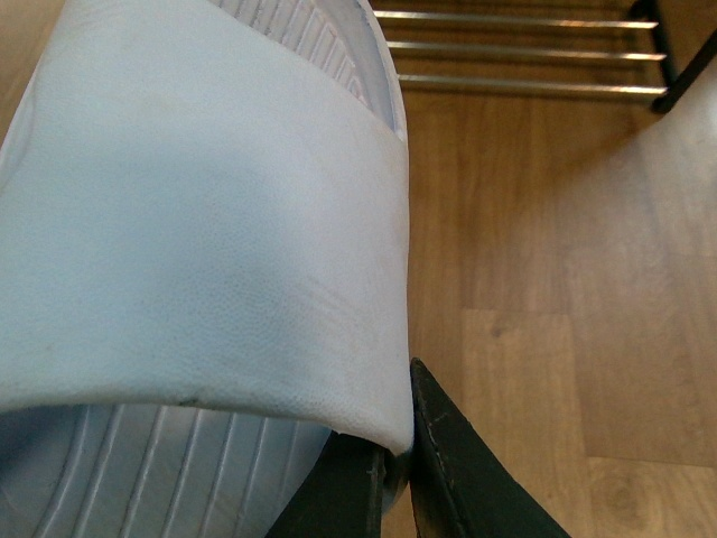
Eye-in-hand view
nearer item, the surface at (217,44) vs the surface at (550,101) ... The surface at (217,44).
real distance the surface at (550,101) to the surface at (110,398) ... 24 inches.
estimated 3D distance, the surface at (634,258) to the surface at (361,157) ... 18 inches.
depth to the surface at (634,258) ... 18 inches.
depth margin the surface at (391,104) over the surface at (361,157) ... 1 inch.
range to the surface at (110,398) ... 2 inches.
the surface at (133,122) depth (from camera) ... 3 inches.
